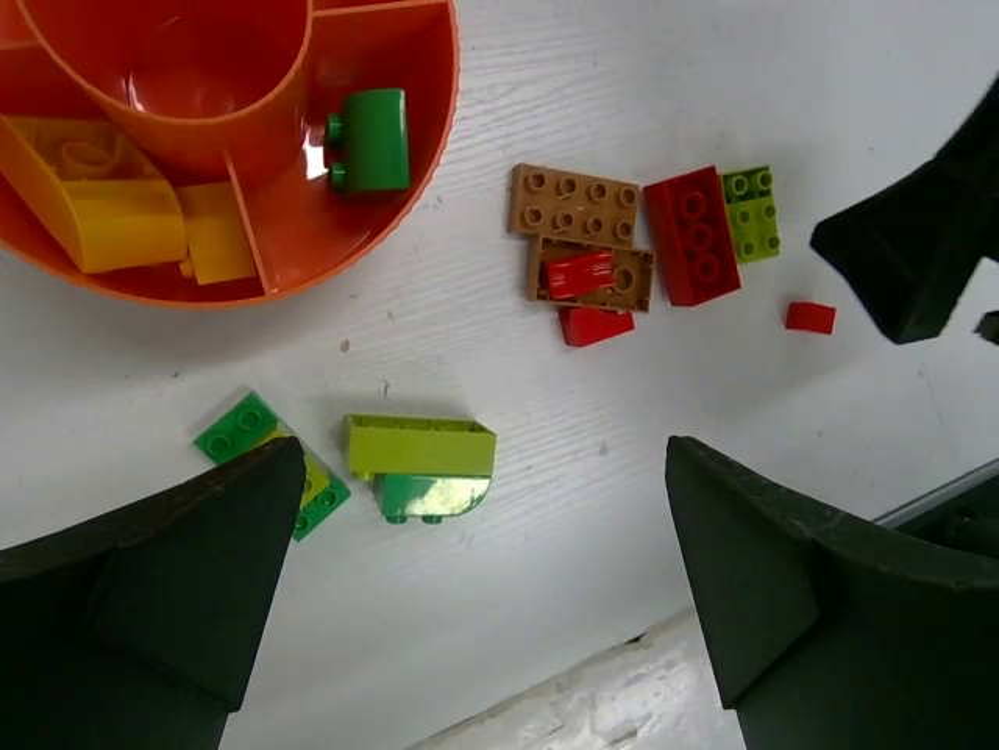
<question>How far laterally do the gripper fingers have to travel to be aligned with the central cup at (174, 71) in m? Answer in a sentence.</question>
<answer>That's 0.11 meters to the left.</answer>
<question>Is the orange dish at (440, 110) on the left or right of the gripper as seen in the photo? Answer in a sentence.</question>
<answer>It's left for the orange dish at (440, 110).</answer>
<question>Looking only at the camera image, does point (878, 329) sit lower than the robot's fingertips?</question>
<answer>No.</answer>
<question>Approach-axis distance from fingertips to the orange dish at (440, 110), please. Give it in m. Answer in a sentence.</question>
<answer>The orange dish at (440, 110) is 0.10 meters ahead.</answer>
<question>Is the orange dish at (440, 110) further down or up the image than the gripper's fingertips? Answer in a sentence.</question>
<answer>The orange dish at (440, 110) is further up in the image.</answer>
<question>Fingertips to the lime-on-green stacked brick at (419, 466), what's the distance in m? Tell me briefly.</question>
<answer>Around 0.12 meters, I'd say.</answer>
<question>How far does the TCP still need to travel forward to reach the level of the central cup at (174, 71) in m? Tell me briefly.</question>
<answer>About 0.15 meters.</answer>
